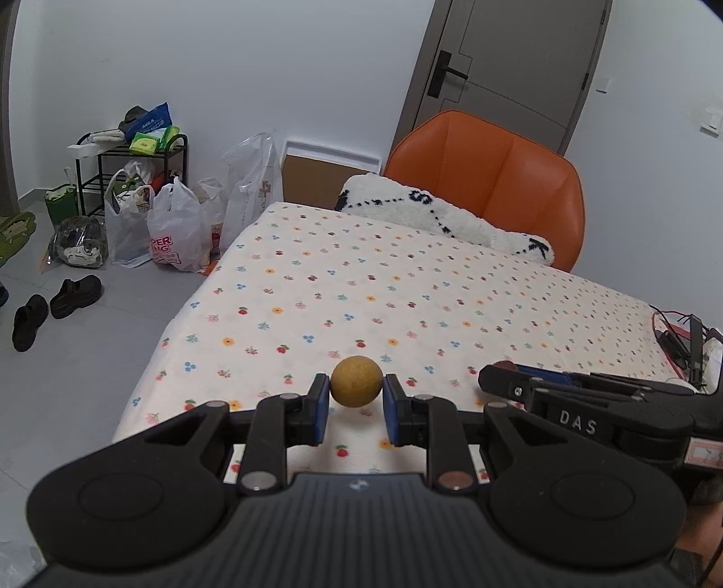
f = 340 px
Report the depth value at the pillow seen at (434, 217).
Approximately 66.0 centimeters.
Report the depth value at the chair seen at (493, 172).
Approximately 71.0 centimeters.
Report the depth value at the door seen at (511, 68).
Approximately 118.3 centimeters.
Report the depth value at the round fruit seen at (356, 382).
Approximately 15.5 centimeters.
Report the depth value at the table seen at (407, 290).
Approximately 31.0 centimeters.
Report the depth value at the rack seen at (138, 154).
Approximately 119.5 centimeters.
